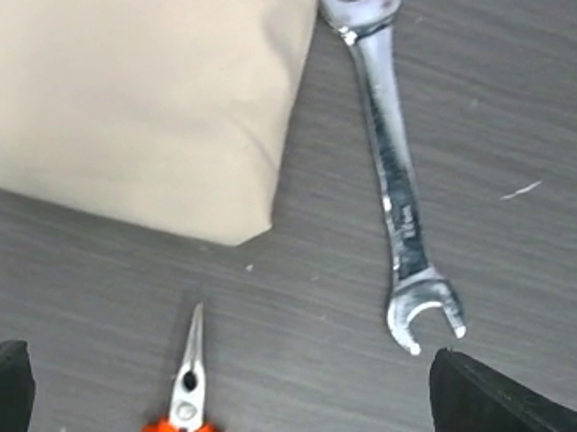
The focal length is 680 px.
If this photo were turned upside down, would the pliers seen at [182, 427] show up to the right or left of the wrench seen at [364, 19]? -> Right.
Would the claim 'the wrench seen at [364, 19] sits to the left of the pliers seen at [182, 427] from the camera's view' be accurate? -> No.
